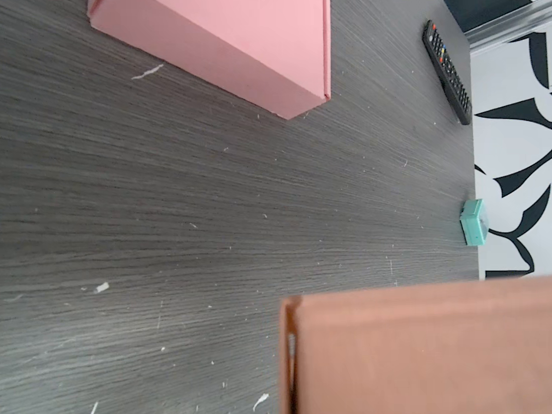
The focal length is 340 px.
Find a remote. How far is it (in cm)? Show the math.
Position in the image: (457, 95)
Endpoints: (424, 26), (470, 123)
Apparent size = √((470 − 424)² + (123 − 26)²) = 107 px
True size ≈ 17.6 cm
Distance from the camera = focal length × true size ÷ apparent size = 340 × 17.6 ÷ 107 = 55.9 cm
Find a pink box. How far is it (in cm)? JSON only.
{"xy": [236, 20], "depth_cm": 19.2}
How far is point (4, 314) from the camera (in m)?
0.14
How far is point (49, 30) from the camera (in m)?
0.16
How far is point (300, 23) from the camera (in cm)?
23.4
